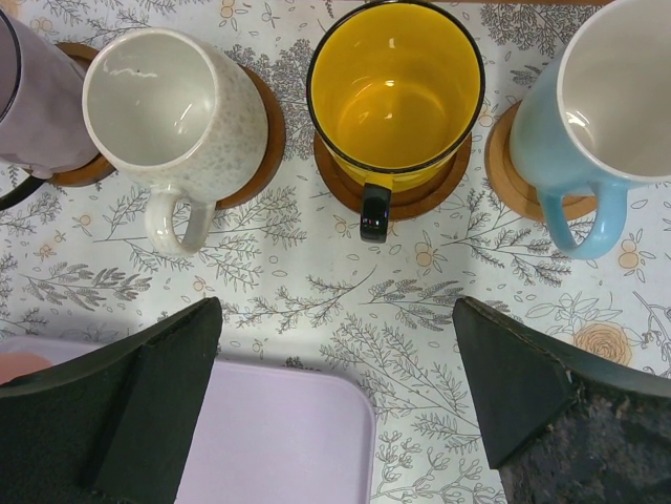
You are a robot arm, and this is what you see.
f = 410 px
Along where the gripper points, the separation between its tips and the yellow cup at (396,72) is 18.1 cm.
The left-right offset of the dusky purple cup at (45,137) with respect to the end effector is 18.5 cm left.
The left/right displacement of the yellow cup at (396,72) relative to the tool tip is 3.8 cm right.
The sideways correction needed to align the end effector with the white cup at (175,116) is 11.5 cm left.
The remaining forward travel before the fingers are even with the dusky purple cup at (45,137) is 14.0 cm.
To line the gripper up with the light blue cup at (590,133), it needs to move 16.7 cm right.
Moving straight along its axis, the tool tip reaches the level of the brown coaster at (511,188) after 13.5 cm.
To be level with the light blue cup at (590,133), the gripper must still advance 15.5 cm.
